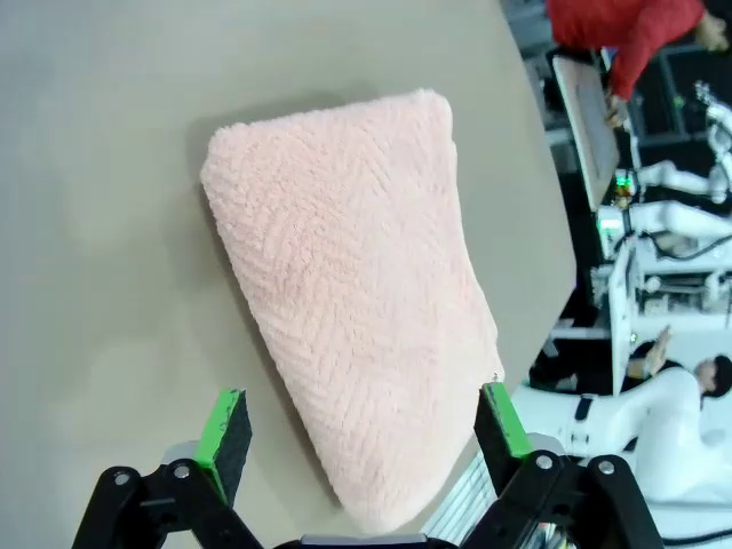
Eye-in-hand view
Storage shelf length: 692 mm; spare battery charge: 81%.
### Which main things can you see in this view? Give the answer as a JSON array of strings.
["pink towel", "beige table", "black and green gripper fingers", "white robot arms", "people"]

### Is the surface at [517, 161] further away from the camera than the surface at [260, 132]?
yes

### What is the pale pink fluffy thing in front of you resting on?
A beige table

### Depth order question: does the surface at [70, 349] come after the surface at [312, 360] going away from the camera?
no

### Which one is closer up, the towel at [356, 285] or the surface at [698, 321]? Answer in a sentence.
Of the two, the towel at [356, 285] and the surface at [698, 321], the one nearest the camera is the towel at [356, 285].

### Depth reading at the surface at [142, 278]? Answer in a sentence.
The depth of the surface at [142, 278] is 19.9 cm.

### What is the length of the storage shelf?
The storage shelf is 692 mm long.

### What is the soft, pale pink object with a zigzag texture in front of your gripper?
A folded towel

